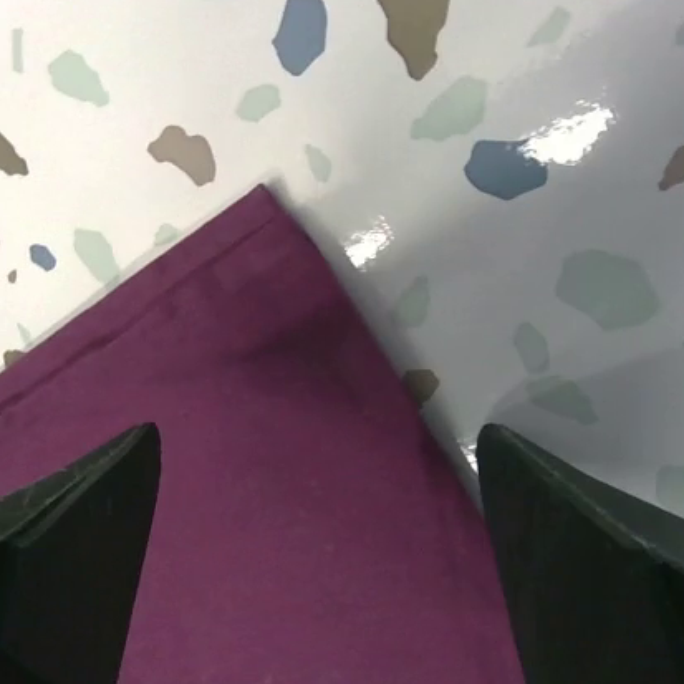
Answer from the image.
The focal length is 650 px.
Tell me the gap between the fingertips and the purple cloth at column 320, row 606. 7.0 centimetres
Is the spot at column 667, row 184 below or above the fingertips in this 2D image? above
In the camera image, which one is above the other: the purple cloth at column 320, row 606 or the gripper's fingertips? the gripper's fingertips
